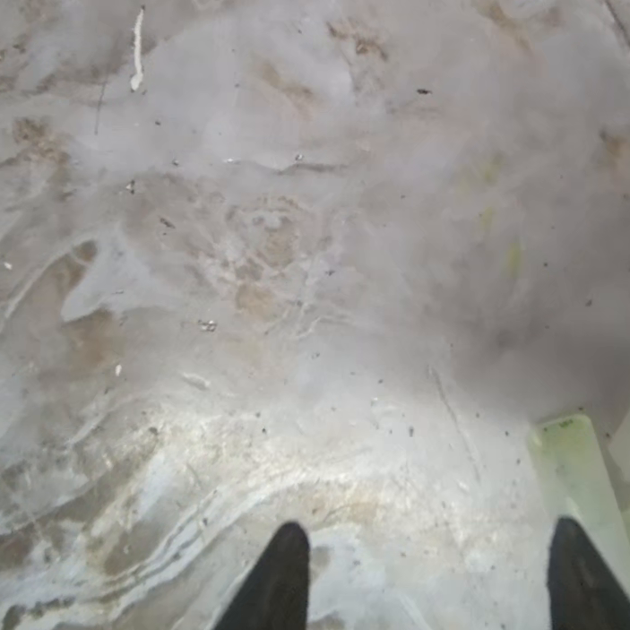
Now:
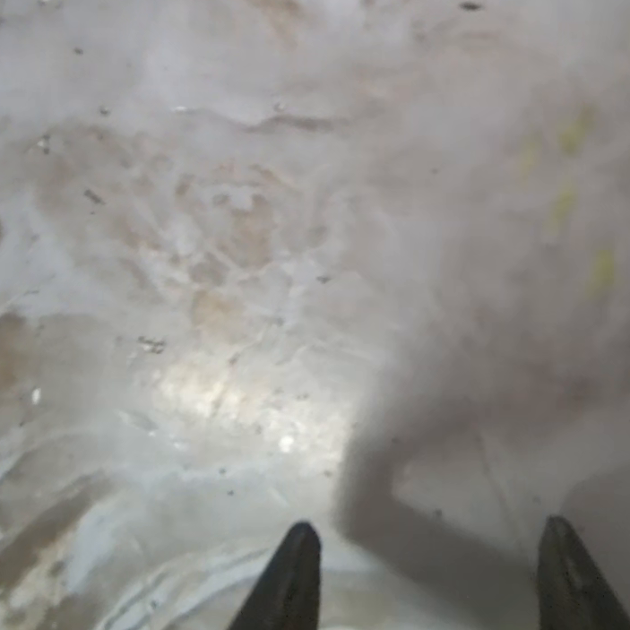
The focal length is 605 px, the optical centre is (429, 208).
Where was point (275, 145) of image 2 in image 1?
[296, 183]
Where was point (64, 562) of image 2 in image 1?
[135, 495]
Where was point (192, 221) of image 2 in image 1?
[237, 237]
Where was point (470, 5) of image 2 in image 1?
[422, 91]
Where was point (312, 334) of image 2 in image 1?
[322, 311]
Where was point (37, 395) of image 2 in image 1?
[119, 369]
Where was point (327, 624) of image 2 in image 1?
[333, 524]
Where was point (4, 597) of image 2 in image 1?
[87, 528]
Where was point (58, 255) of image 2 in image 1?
[138, 265]
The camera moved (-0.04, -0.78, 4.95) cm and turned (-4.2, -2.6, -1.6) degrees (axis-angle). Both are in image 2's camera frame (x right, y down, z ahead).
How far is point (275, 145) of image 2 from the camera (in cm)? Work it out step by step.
Match in image 1: (296, 183)
Lens distortion: small
With the camera's turn undone = (296, 183) rotated by (4.2, 2.6, 1.6) degrees = (325, 135)
Disparity in x = 325 - 275 = 50 px
Pixels from centre = 325 - 429 = -104 px
Depth = (focal length * move right - pixels from centre * move ahead) / disparity = (605 * (-0.04) - (-104) * 4.95) / 50 = (-24.2 - (-514.8)) / 50 = 490.6 / 50 = 9.8 cm
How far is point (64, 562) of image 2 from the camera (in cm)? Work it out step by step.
Match in image 1: (135, 495)
Lens distortion: small, but non-square pixels can throw off triangulation
Estimated depth ~ 11.7 cm
